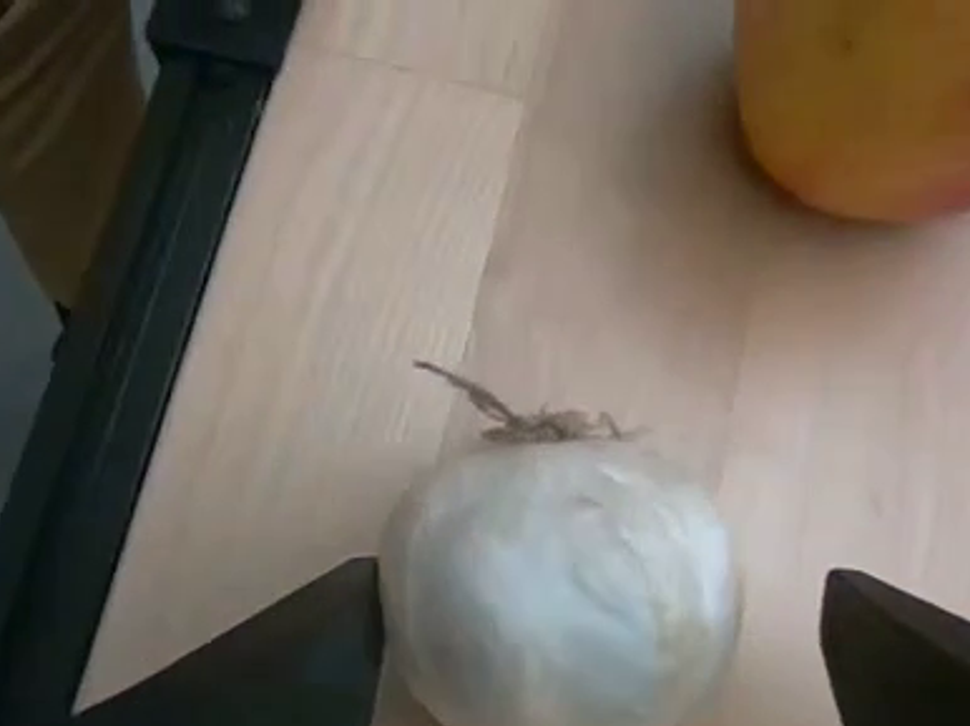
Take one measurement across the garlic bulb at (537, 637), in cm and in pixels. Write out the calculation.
Real size ≈ 4.1 cm
Edges: (385, 609), (723, 672)
Size in the image = √((723 − 385)² + (672 − 609)²) = 344 px
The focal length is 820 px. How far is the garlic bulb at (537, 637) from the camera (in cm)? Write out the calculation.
Distance = focal length × real size / size in the image = 820 × 4.1 / 344 = 9.8 cm
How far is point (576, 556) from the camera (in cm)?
9.1
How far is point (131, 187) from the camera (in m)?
0.143
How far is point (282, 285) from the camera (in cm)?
14.0
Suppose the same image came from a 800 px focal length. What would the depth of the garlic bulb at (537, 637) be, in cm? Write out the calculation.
Distance = focal length × real size / size in the image = 800 × 4.1 / 344 = 9.5 cm
